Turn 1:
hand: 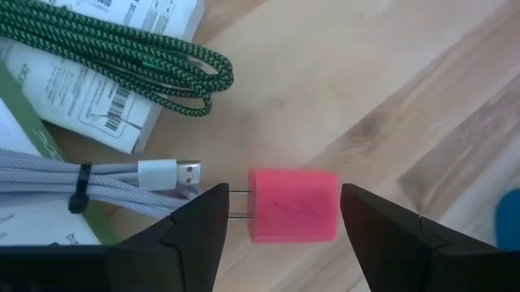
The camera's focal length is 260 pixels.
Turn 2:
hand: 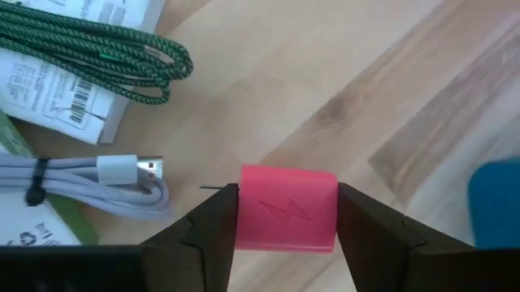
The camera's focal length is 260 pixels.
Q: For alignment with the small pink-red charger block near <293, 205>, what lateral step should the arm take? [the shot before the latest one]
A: 0.3 cm to the right
